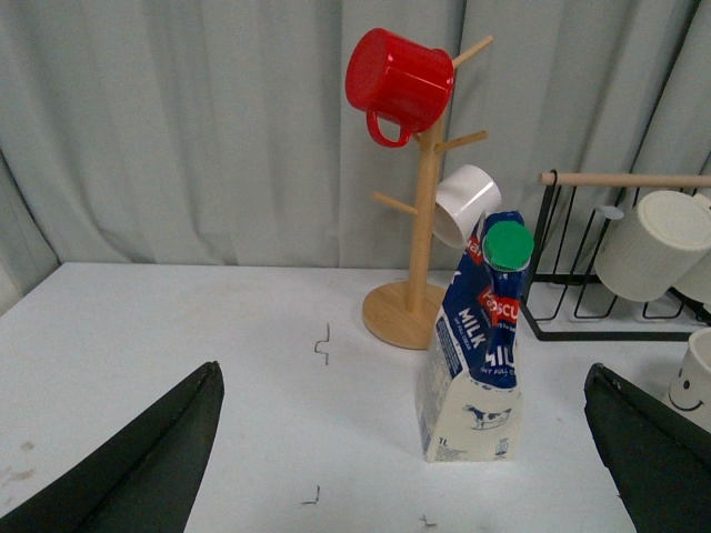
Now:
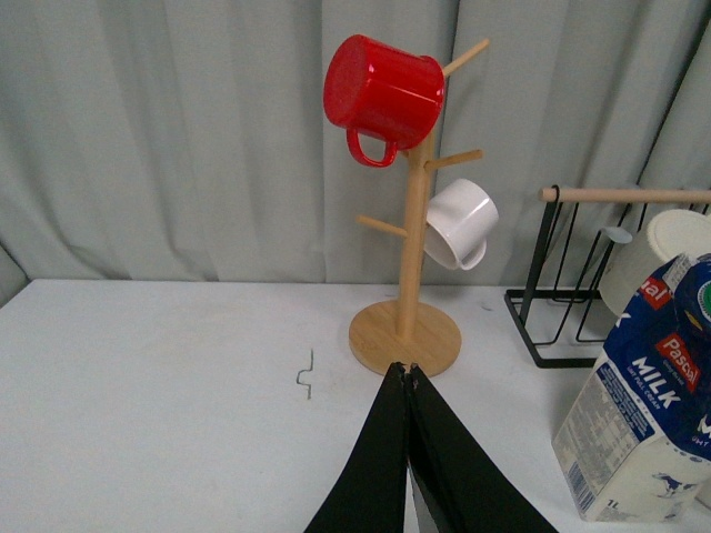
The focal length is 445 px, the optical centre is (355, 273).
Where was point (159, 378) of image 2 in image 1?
[187, 347]
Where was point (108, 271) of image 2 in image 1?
[134, 255]
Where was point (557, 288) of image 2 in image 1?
[555, 272]
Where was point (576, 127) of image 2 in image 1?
[572, 118]
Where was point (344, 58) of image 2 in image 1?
[365, 49]
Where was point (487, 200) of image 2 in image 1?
[491, 184]
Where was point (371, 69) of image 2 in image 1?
[390, 58]
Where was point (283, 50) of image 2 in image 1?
[306, 46]
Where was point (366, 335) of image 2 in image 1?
[378, 311]
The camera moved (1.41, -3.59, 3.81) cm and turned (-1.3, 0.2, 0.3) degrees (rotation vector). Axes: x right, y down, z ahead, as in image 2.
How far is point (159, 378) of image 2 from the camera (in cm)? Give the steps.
Match in image 1: (187, 347)
Lens distortion: small
Corrected for the turn = (187, 347) rotated by (1.3, -0.2, -0.3) degrees = (186, 338)
Disparity in y = 338 − 378 = -40 px
Pixels from centre = 338 − 273 = 65 px
Depth = (focal length × move down − pixels from centre × move ahead) / disparity = (445 × (-3.59) − 65 × 3.81) / (-40) = (-1597.55 − 247.65) / (-40) = -1845.2 / (-40) = 46.1 cm
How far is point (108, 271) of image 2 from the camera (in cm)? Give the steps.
Match in image 1: (134, 255)
Lens distortion: small
Corrected for the turn = (134, 255) rotated by (1.3, -0.2, -0.3) degrees = (132, 246)
Disparity in y = 246 − 271 = -25 px
Pixels from centre = 246 − 273 = -27 px
Depth = (focal length × move down − pixels from centre × move ahead) / disparity = (445 × (-3.59) − (-27) × 3.81) / (-25) = (-1597.55 − (-102.87)) / (-25) = -1494.68 / (-25) = 59.8 cm
